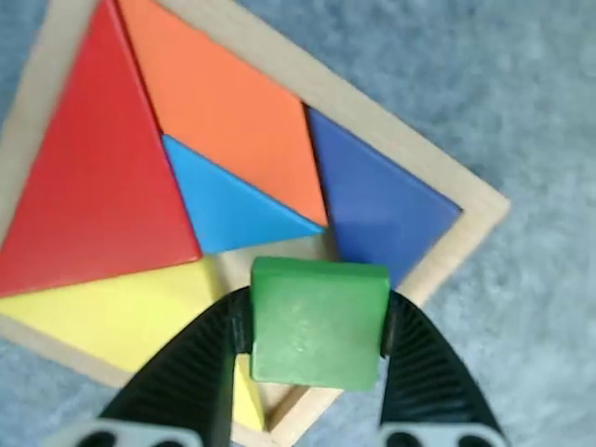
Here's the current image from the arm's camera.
Please estimate how far the green square at x=319, y=321 lies from the wooden tray at x=467, y=209. I need it in mm. Format: JSON
Answer:
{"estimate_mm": 50}
What distance separates the wooden tray at x=467, y=209 from the camera (mm)? Format: JSON
Answer:
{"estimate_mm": 115}
From where the camera stands, is the green square at x=319, y=321 or point x=81, y=336 closer? Format: JSON
Answer:
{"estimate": "green square at x=319, y=321"}
I want the one farther from the camera, point x=357, y=422 or point x=372, y=333. Format: JSON
Answer:
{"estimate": "point x=357, y=422"}
Camera-to-point x=103, y=151 range (mm)? Format: JSON
Answer:
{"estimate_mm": 107}
Report the depth value at the yellow triangle at x=121, y=318. I need it in mm. Format: JSON
Answer:
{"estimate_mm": 128}
Estimate depth: point x=45, y=289. I need it in mm. Format: JSON
Answer:
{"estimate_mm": 123}
Give me the range from the camera to point x=435, y=86. I need it in mm. Format: JSON
Answer:
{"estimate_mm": 110}
